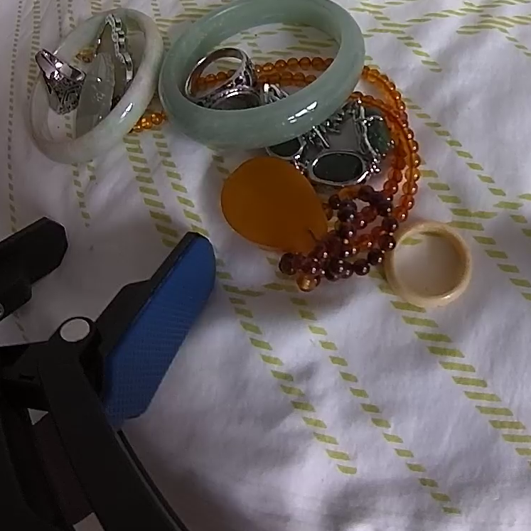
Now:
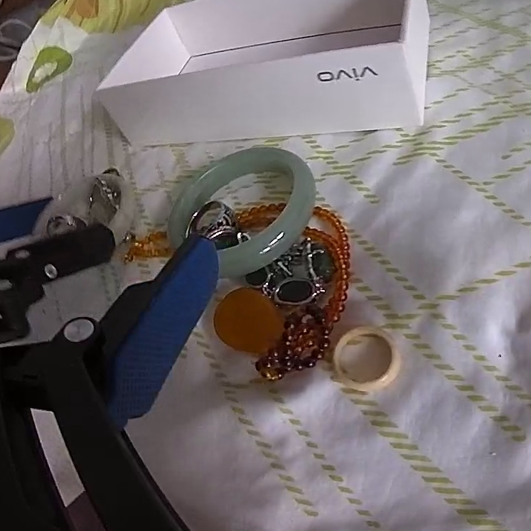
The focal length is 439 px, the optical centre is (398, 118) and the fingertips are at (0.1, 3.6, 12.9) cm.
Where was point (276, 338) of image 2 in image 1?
[326, 232]
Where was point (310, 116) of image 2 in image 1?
out of view
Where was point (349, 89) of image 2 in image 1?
out of view
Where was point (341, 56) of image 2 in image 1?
out of view
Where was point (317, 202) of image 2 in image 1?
[365, 62]
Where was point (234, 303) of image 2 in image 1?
[253, 179]
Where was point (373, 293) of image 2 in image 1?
[439, 180]
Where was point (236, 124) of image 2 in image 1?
out of view
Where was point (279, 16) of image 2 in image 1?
out of view
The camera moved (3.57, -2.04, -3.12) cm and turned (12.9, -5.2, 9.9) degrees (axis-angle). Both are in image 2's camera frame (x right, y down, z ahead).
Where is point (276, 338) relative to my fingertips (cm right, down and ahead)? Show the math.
Same point in image 1: (326, 232)
Lens distortion: too large to triangulate
Estimated depth ≈ 12.7 cm
Right of the camera ≈ -4.0 cm
Down from the camera ≈ 7.2 cm
Offset = (right, down, depth) - fingertips = (-4.0, 7.2, 12.7) - (0.1, 3.6, 12.9) = (-4.1, 3.6, -0.2) cm
Would closing now pinch that exact spot? no
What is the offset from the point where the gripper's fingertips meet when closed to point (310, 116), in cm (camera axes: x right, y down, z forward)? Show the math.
Same point in image 1: out of view, so can't triangulate
Estimated depth ≈ 20.5 cm
Right of the camera = (x - centre x) · depth / focal length = (310 - 398) · 20.5 / 439 = -4.1 cm
Down from the camera = (y - centre y) · depth / focal length = (116 - 118) · 20.5 / 439 = -0.1 cm
Offset = (right, down, depth) - fingertips = (-4.1, -0.1, 20.5) - (0.1, 3.6, 12.9) = (-4.2, -3.7, 7.6) cm
Would closing now pinch that exact spot? no
